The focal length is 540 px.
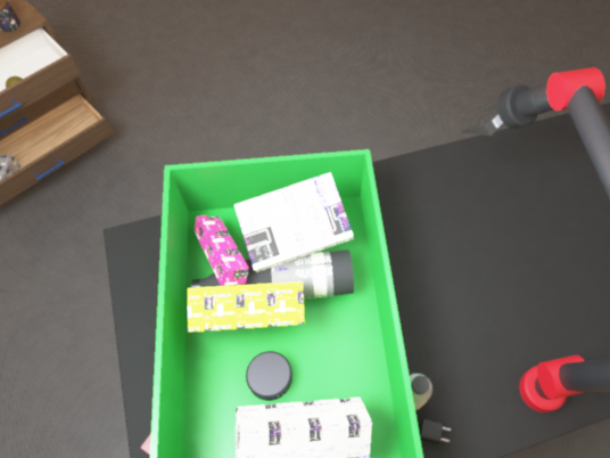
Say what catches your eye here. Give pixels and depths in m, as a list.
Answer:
- box [221, 251]: 1.026 m
- plug [431, 431]: 0.963 m
- can [269, 375]: 1.006 m

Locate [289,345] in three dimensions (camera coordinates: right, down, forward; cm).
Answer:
(-2.9, 22.6, 106.5)

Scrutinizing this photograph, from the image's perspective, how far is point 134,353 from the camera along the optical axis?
1073 millimetres

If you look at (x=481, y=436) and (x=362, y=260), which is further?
(x=362, y=260)

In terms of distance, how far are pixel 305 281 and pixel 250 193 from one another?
245 mm

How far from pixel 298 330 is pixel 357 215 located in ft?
0.939

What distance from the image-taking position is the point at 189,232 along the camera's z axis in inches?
46.63

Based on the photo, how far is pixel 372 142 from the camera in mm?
2436

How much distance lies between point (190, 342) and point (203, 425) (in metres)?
0.156

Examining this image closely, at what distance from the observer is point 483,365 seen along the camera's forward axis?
103.6cm

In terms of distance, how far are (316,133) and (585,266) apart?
5.058ft

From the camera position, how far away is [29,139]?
2.324 meters

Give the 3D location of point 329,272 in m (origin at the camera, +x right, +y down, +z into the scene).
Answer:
(0.048, 0.083, 1.039)

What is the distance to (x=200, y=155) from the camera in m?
2.430

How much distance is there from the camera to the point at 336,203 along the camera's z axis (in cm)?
103.3

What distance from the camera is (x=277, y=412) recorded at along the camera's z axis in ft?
2.875
